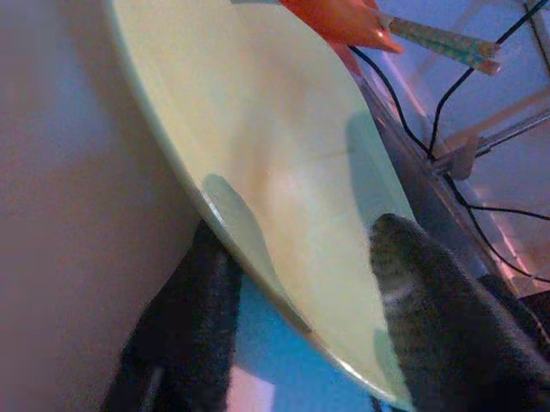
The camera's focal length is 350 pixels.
Now find how far the plate at (284, 172) is from the spot at pixel (448, 172). I need it in cm. Answer in a sentence.
Answer:
My estimate is 43.8 cm.
How far back from the lens is the spot at pixel (312, 77), in cm? Answer in a sentence.
Answer:
The spot at pixel (312, 77) sits about 21.6 cm away.
Work out how far the spot at pixel (381, 185) is from the spot at pixel (240, 32). I need it in cm. Tell me briefly.
Answer:
About 14.8 cm apart.
Which of these is closer to the viewer: the spot at pixel (448, 172) or the plate at (284, 172)? Tell me briefly.
Answer:
Closer: the plate at (284, 172)
Camera-to-spot at pixel (381, 185) range, in cm? Tell me briefly.
Answer:
Roughly 25.0 cm.
From this vantage point, how far off is the spot at pixel (236, 157), in cm? Tell me briefly.
Answer:
12.0 cm.
